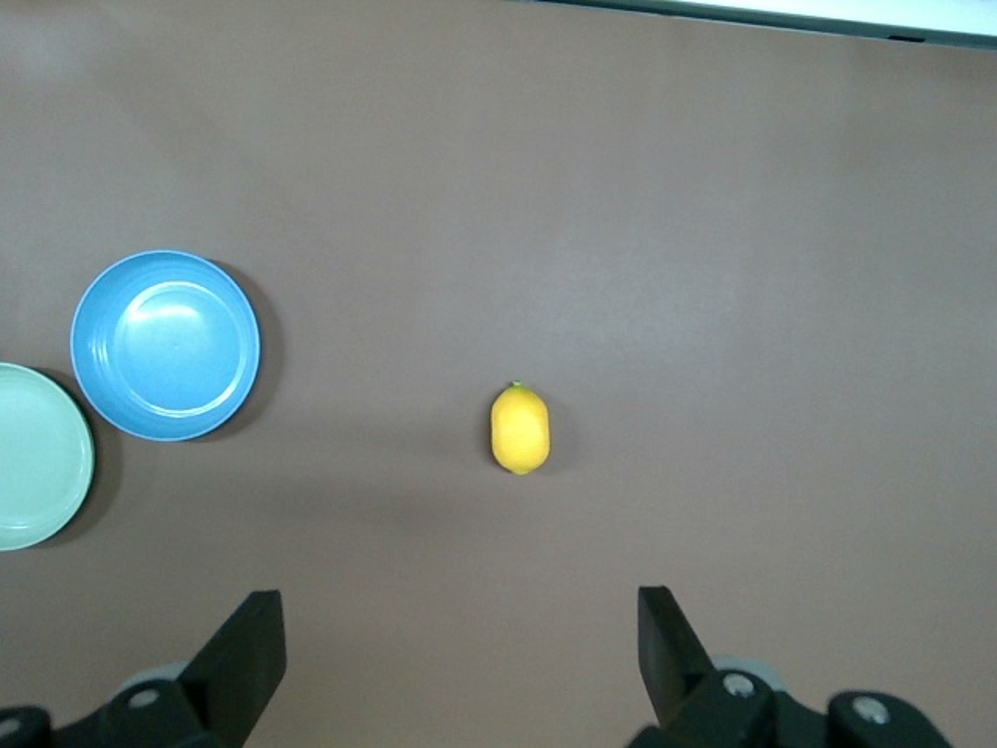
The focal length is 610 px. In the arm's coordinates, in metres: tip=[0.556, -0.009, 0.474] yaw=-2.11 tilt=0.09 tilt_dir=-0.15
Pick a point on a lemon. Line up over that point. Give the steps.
Lemon: pixel (521, 427)
Spot straight below the gripper: (502, 424)
Gap right in the image ≈ 0.018 m
Gap up in the image ≈ -0.003 m
Image right, in the arm's axes = (cos(yaw), sin(yaw)) = (cos(-2.11), sin(-2.11)) = (-0.513, -0.858)
Image up, in the arm's axes = (-sin(yaw), cos(yaw)) = (0.858, -0.513)
Move = gap right * image right + gap up * image up = 0.018 * (-0.513, -0.858) + (-0.003) * (0.858, -0.513) = (-0.012, -0.014) m
Goal = tip + move = (0.556, -0.009) + (-0.012, -0.014) = (0.544, -0.023) m
Length of the move = sqrt((-0.012)^2 + (-0.014)^2) = 0.018 m
Already lined up (within 0.02 m)? 0.018 < 0.02, so yes
